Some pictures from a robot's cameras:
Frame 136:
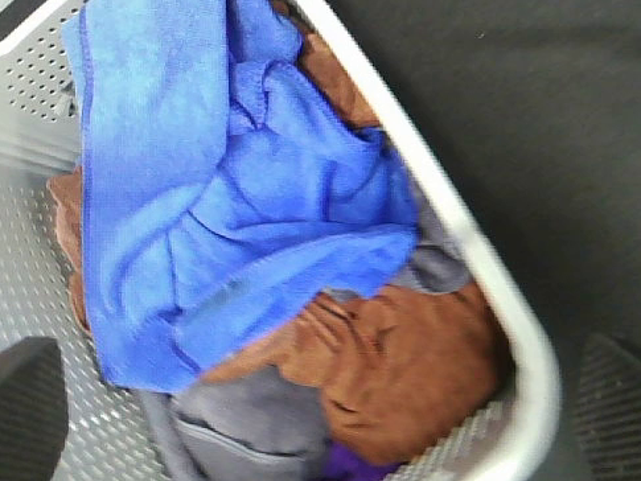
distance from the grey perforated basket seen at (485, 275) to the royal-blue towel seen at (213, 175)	21.1cm
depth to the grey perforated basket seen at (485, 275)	26.5cm
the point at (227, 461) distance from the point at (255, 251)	13.0cm
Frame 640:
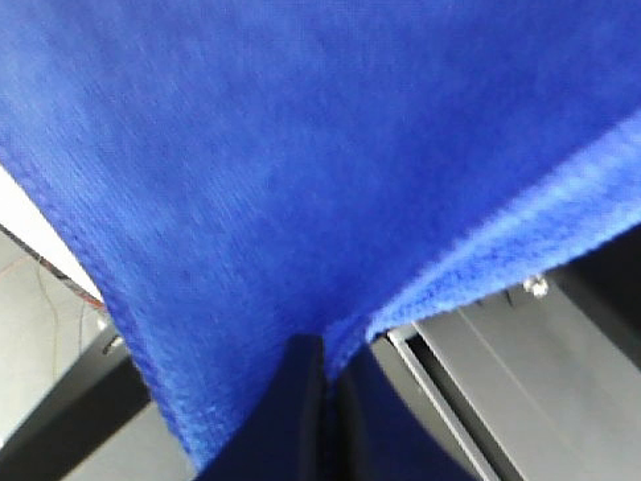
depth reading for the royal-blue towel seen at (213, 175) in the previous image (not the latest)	41.7cm
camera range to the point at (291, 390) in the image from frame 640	9.5cm
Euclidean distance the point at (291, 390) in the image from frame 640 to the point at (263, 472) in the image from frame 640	2.0cm
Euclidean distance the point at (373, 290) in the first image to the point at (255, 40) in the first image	17.8cm
